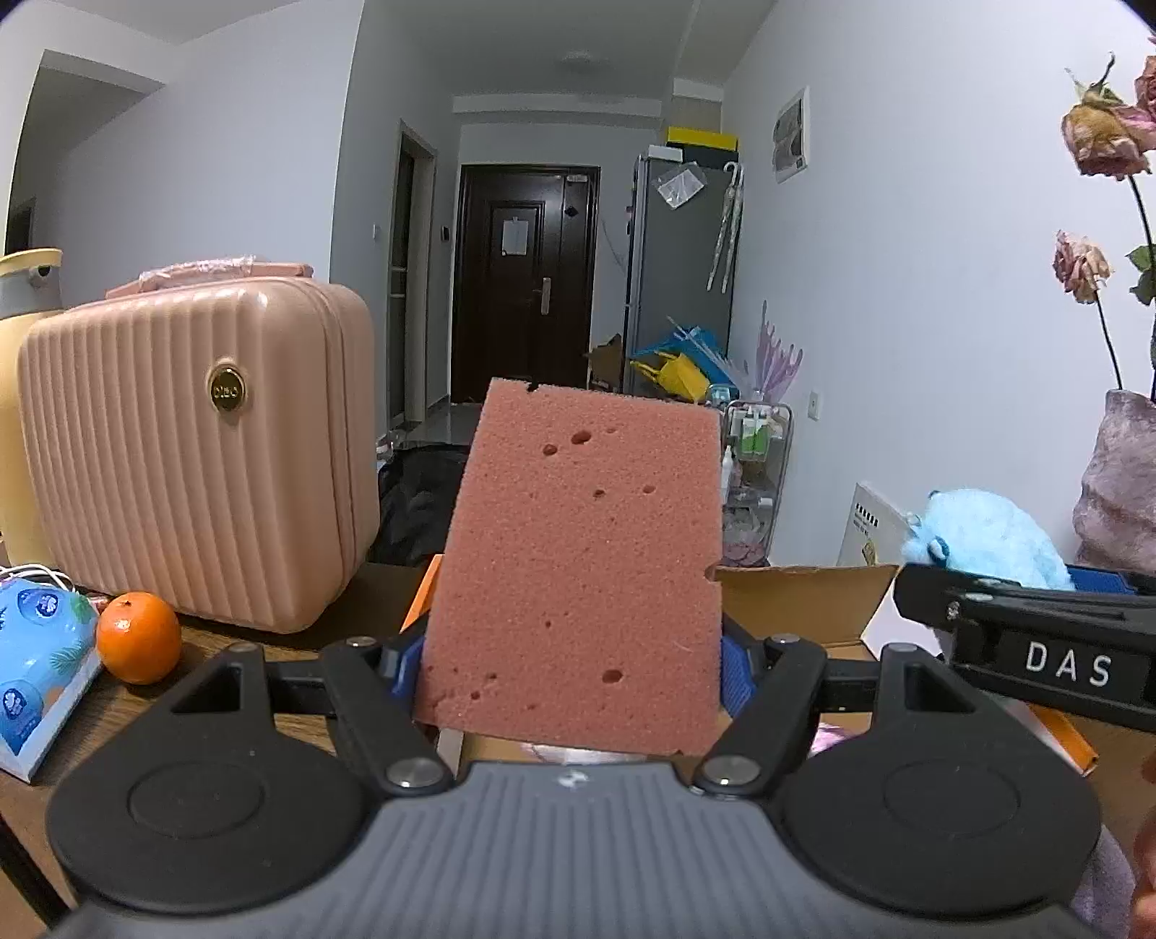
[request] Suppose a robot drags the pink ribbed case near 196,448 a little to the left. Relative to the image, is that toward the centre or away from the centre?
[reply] away from the centre
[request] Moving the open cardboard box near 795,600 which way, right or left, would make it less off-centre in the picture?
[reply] left
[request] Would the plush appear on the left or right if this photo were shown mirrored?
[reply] left
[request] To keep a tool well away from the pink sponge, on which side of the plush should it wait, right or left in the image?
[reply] right
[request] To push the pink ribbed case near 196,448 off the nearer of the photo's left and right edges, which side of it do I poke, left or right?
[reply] right
